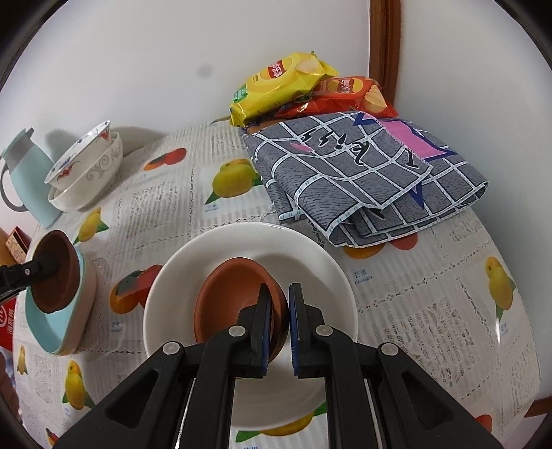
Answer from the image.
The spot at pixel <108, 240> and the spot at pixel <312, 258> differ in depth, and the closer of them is the spot at pixel <312, 258>.
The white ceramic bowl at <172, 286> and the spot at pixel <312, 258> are 9 cm apart.
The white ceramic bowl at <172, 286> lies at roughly 12 cm from the camera.
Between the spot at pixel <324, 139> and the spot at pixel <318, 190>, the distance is 11 cm.
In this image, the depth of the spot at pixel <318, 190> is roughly 15 cm.
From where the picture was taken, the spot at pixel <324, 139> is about 22 cm away.
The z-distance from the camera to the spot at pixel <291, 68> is 25 cm.
